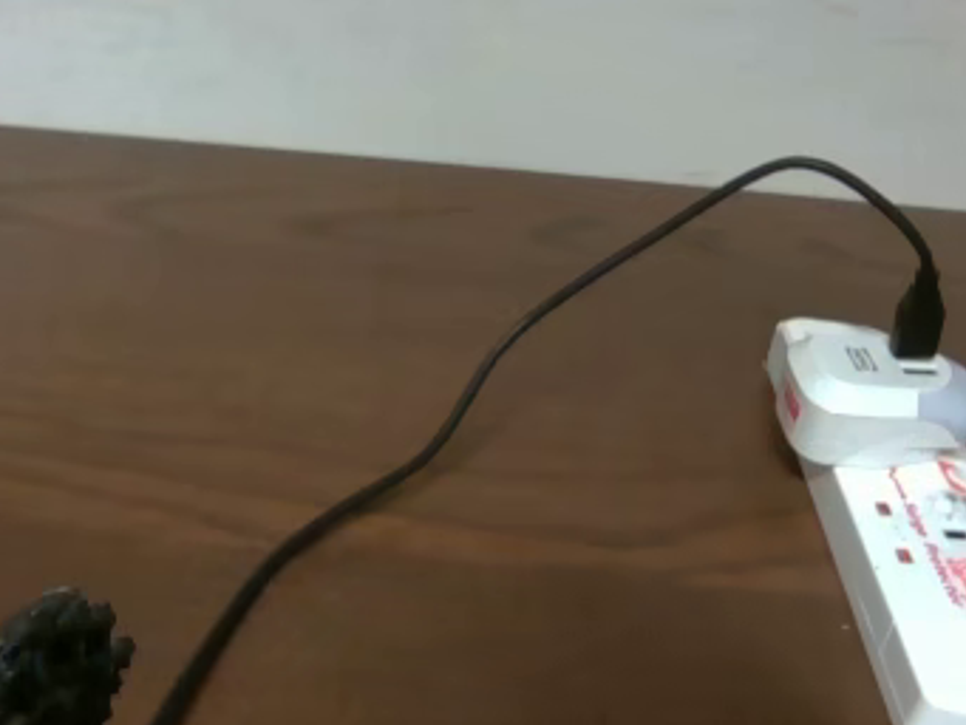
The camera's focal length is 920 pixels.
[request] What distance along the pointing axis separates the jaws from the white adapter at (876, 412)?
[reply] 0.211 m
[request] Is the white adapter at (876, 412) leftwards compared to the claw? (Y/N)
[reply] N
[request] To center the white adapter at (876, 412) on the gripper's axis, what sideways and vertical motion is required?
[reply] right: 0.121 m, down: 0.098 m
